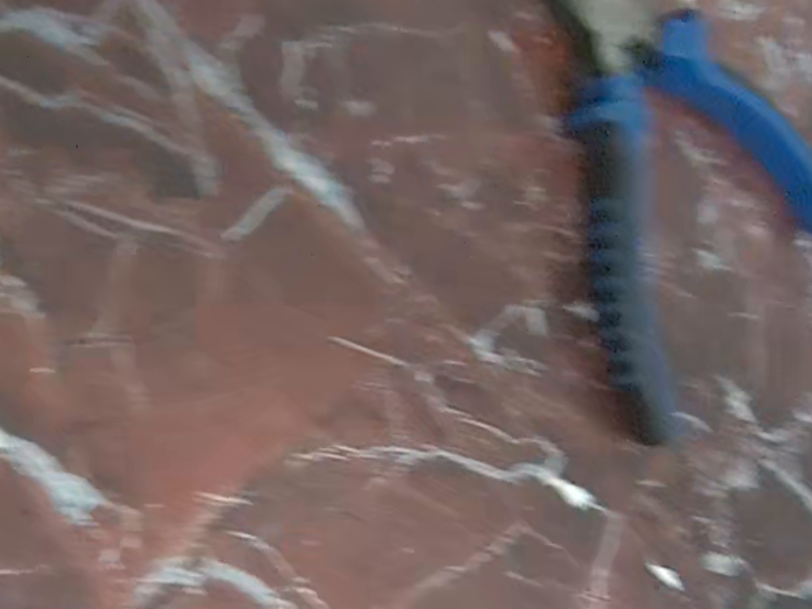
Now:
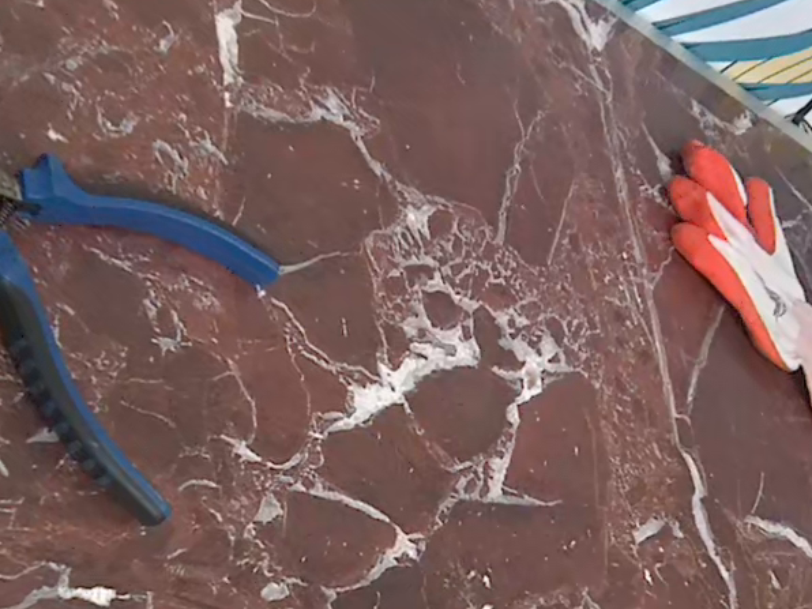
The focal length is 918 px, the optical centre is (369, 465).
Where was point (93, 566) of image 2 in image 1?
[579, 462]
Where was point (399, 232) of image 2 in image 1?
out of view
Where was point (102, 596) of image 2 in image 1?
[579, 496]
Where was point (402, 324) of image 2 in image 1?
out of view
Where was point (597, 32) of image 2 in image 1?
out of view
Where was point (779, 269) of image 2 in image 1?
out of view
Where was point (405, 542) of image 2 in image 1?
out of view
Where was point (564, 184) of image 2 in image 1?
out of view
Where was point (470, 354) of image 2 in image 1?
out of view
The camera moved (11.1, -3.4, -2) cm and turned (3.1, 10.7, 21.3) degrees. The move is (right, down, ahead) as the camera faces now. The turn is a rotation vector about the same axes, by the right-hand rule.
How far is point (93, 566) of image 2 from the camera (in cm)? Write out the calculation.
Same point in image 1: (579, 462)
Lens distortion: small
With the camera's turn undone = (579, 462) rotated by (-3.1, -10.7, -21.3) degrees = (402, 467)
Shift in x = 402 - 93 = 309 px
Pixels from centre = 402 - 369 = 33 px
Depth = (focal length · move right - pixels from centre · move ahead) / shift = (918 · 11.1 - 33 · (-2)) / 309 = (10189.8 - (-66)) / 309 = 10255.8 / 309 = 33.2 cm
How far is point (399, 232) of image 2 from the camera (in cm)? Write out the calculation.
Same point in image 1: out of view, so can't triangulate
Depth by eye ≈ 46.2 cm
